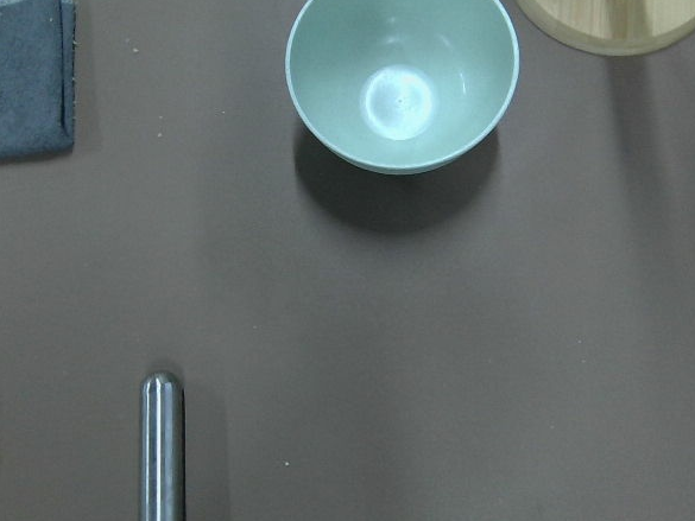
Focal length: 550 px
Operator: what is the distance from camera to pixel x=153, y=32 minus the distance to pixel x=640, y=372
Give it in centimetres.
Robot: It's 7.0cm farther away.
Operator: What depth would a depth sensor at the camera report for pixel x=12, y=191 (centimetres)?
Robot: Maybe 38.1cm.
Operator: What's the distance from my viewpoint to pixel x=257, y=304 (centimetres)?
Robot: Looks like 35.2cm.
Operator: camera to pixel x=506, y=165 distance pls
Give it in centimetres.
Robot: I'd say 35.6cm.
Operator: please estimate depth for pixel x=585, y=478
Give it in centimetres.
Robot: The depth is 31.7cm.
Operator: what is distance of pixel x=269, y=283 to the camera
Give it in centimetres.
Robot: Roughly 35.4cm from the viewpoint.
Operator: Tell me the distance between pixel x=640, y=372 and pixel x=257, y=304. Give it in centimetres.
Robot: Roughly 23.9cm in a straight line.
